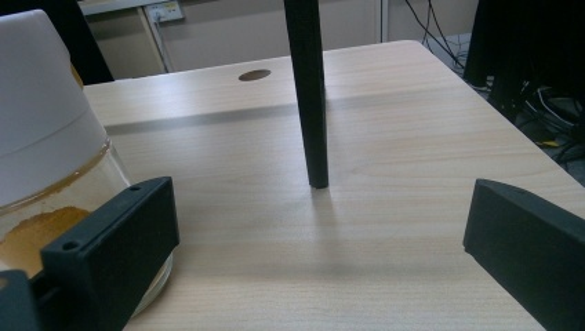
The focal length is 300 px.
From the lens, the spot at (427, 202) is about 157 mm away.
From the lens, the bottle near (47, 138) is about 92 mm away.
From the lens, the spot at (342, 159) is about 200 mm away.
From the lens, the spot at (450, 51) is about 1459 mm away.
From the lens, the spot at (375, 299) is about 117 mm away.
From the lens, the spot at (338, 179) is about 183 mm away.
From the viewpoint of this photo, the spot at (226, 82) is 382 mm away.
